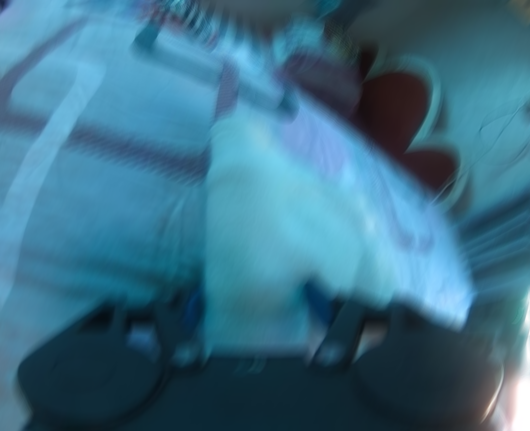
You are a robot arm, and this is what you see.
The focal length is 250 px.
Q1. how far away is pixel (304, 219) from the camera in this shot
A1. That's 17.6cm.

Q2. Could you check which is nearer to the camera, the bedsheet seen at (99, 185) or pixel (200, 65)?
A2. It's the bedsheet seen at (99, 185).

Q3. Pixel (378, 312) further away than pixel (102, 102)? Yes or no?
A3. No

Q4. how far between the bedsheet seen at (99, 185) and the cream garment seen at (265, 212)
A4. Estimated: 11.1cm.

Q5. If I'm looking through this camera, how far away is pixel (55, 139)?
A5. Somewhere near 12.4cm.

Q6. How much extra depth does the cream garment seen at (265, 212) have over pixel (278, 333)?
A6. by 2.5cm

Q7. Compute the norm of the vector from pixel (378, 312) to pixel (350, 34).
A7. It comes to 205.6cm.

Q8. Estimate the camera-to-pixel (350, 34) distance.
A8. Close to 136.8cm.

